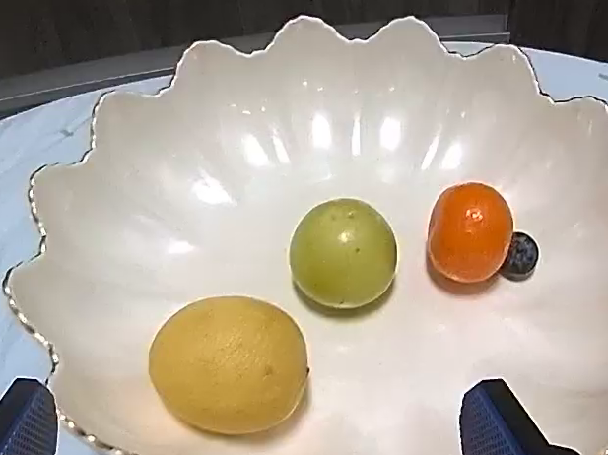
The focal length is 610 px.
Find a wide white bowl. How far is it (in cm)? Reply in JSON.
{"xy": [365, 148], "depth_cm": 33.6}
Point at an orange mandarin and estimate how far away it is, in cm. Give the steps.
Location: (470, 233)
Endpoints: (469, 182), (469, 287)
Apparent span = 287 − 182 = 105 px
True span ≈ 4.7 cm
Depth = focal length × true span ÷ apparent span = 610 × 4.7 ÷ 105 = 27.3 cm
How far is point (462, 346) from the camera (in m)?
0.255
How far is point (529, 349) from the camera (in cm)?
24.5
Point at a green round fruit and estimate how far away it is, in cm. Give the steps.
Location: (342, 253)
Endpoints: (342, 198), (342, 311)
Apparent span = 311 − 198 = 113 px
True span ≈ 4.9 cm
Depth = focal length × true span ÷ apparent span = 610 × 4.9 ÷ 113 = 26.5 cm
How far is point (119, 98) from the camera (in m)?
0.306
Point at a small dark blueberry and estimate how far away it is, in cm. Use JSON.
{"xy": [522, 256], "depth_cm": 26.6}
